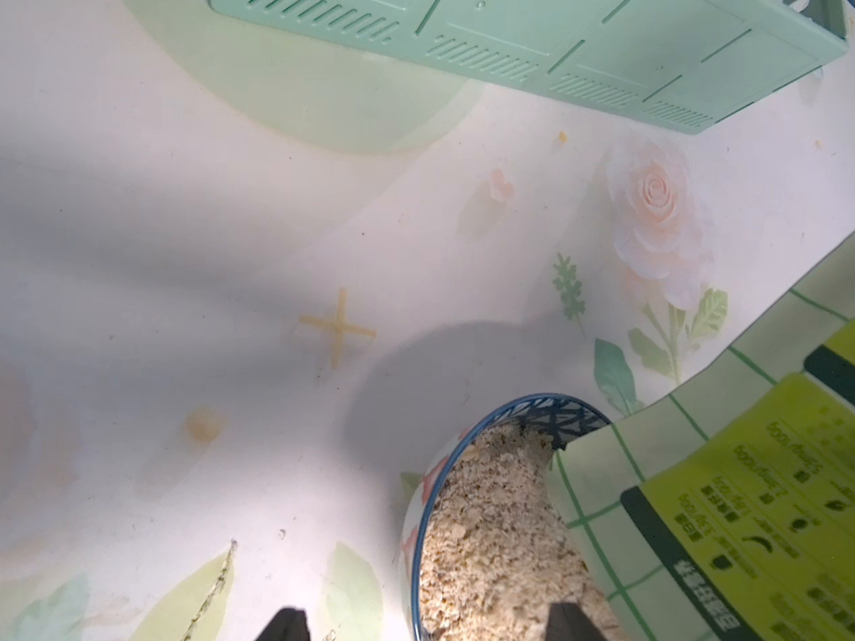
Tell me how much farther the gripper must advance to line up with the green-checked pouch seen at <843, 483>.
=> 39 millimetres forward.
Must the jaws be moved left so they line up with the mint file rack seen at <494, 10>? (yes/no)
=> No.
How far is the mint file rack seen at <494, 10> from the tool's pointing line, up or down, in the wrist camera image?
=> Go 124 millimetres up.
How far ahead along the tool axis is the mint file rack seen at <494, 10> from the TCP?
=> Looks like 168 millimetres.
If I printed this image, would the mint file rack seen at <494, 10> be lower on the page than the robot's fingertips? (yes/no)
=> No.
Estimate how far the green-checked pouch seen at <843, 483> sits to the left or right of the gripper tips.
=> 122 millimetres to the right to line up with the green-checked pouch seen at <843, 483>.
